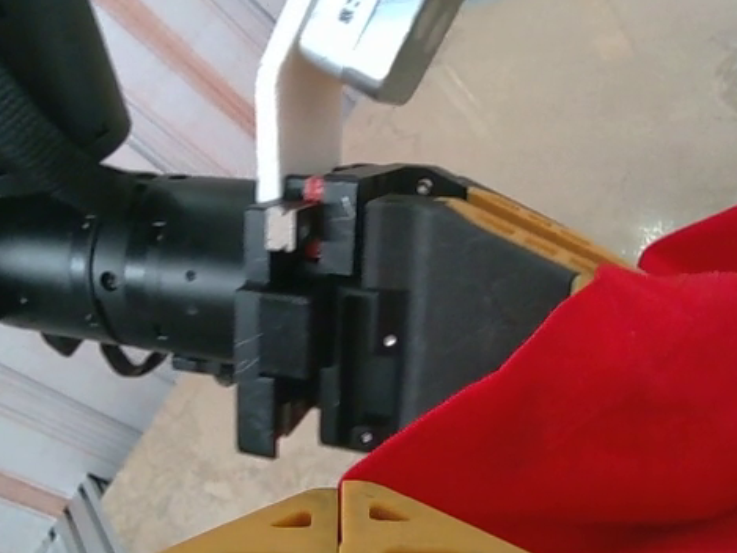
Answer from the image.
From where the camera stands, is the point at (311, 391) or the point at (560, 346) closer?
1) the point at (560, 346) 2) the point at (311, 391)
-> 1)
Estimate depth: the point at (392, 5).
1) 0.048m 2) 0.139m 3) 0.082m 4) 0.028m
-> 2)
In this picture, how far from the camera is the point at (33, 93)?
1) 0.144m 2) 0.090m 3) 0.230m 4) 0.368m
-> 1)
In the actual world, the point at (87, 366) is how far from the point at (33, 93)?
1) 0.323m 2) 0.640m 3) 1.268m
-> 2)
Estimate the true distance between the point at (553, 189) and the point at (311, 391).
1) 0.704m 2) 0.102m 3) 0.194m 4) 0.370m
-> 4)
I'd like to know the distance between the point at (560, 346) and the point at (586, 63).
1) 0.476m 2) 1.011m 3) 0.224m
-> 1)
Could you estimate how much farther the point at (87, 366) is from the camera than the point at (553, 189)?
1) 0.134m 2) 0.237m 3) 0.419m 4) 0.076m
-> 2)
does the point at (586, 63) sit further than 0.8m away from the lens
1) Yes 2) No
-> 2)
